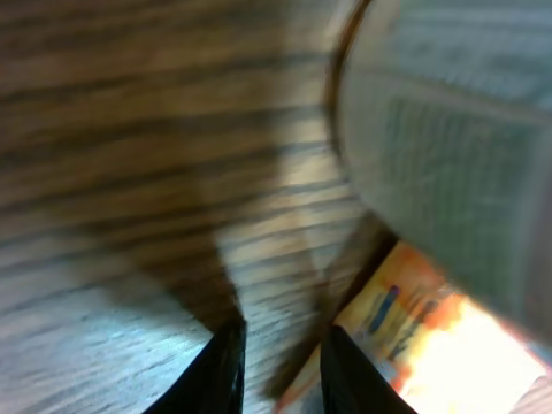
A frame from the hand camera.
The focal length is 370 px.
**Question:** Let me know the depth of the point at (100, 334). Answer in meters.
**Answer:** 0.086

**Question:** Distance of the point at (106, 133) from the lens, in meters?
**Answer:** 0.066

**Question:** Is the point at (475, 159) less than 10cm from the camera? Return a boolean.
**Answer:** true

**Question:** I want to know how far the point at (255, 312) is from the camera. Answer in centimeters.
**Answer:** 9.7

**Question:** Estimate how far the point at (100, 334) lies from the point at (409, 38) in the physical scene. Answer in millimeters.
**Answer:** 88

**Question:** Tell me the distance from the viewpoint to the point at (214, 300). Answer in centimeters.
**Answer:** 9.1

